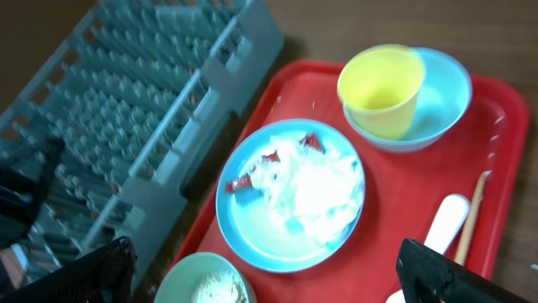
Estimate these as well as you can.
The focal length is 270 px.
From the middle of the image, which direction, right or left, should a sideways sweep go so that it meets the yellow cup on its way to the border? right
Once the photo is flipped top to bottom, which side of the frame holds the yellow cup, right or left? right
After a top-bottom mirror of this image, would the part of the bowl at (445,93) sit in the left or right half? right
